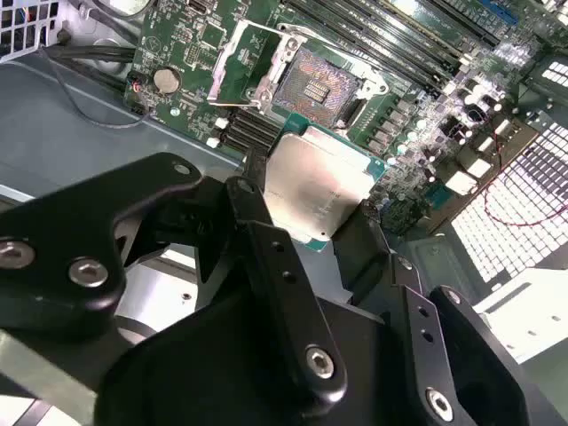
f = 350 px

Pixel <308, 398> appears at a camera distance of 58 millimeters.
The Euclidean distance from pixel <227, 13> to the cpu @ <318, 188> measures 189 millimeters.
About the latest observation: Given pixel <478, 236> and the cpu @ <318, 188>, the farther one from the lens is pixel <478, 236>.
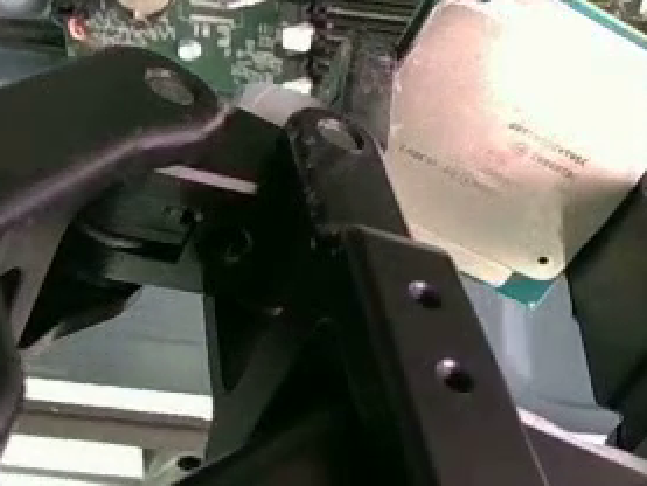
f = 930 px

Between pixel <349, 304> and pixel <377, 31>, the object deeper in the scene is pixel <377, 31>.
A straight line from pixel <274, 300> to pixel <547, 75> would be 56 millimeters long.
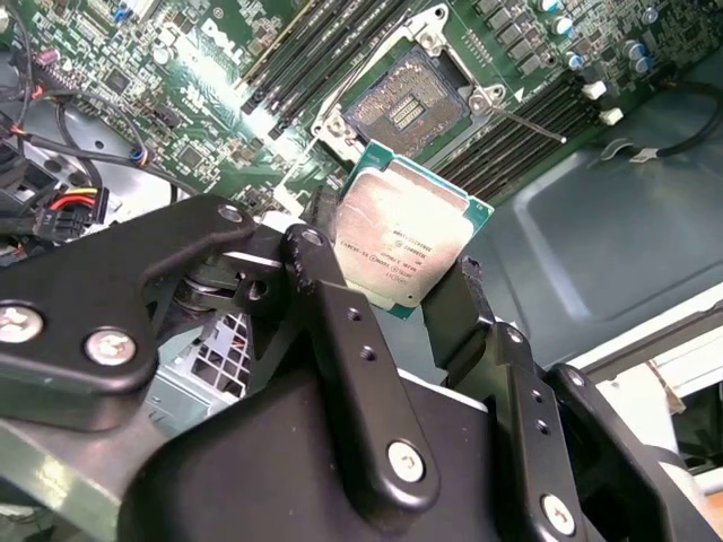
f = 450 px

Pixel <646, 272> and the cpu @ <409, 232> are 124 millimeters apart.
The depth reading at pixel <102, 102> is 271 millimeters.
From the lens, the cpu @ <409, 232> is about 142 millimeters away.
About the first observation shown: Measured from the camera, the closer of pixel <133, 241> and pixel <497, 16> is pixel <133, 241>.
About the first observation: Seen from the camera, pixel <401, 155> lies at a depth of 325 millimeters.
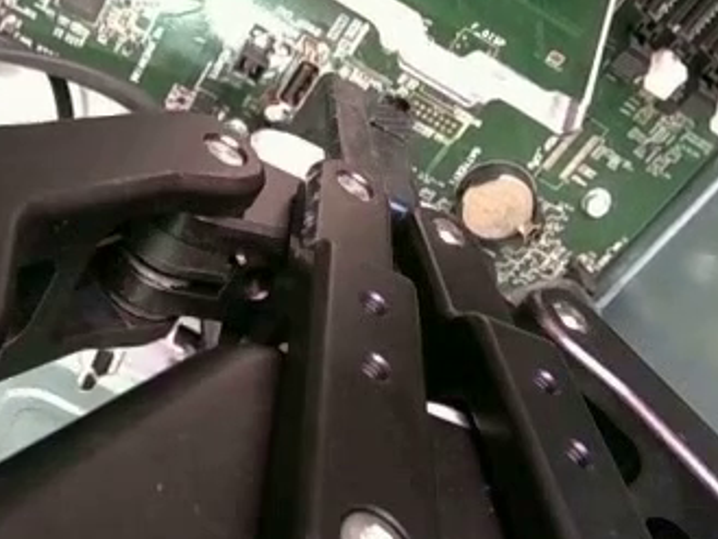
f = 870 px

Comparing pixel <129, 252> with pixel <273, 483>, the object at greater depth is pixel <129, 252>.
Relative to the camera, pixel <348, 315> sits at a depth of 91 millimeters.
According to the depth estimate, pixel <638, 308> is 239 millimeters from the camera.
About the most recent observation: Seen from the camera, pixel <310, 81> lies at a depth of 211 millimeters.
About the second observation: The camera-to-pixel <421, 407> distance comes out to 74 millimeters.
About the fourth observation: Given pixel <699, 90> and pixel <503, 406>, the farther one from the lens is pixel <699, 90>.
